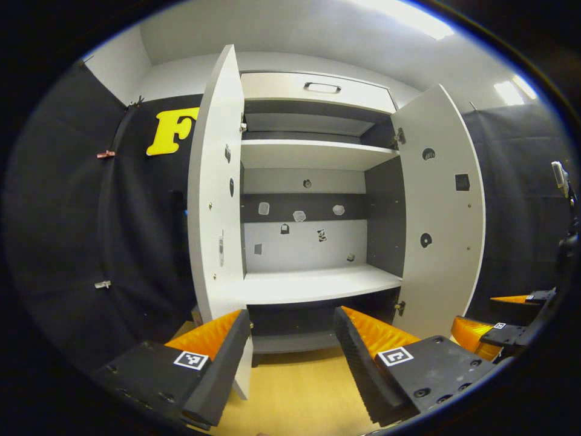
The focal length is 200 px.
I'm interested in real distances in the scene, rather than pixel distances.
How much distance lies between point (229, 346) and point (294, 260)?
1.784ft

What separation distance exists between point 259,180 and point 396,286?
0.513 metres

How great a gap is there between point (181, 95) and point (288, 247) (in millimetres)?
923

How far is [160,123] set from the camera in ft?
2.012

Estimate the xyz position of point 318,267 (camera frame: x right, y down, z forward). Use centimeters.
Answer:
(9.4, 18.9, 63.1)

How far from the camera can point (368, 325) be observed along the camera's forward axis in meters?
0.089

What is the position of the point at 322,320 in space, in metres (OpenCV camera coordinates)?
(0.109, 0.384, 0.551)

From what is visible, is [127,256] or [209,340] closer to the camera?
[209,340]

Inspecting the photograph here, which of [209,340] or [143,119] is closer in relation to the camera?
[209,340]

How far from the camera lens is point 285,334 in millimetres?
471

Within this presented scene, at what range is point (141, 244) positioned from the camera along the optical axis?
60.8 cm

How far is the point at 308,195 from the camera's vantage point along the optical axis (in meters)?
0.617

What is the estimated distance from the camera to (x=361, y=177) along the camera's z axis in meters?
0.665

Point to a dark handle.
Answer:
[322, 88]

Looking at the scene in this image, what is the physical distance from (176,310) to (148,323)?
214 mm

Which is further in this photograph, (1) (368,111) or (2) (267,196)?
(2) (267,196)

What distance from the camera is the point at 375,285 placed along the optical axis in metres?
0.392

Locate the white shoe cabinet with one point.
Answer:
(313, 284)

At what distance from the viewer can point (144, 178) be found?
1.999 ft
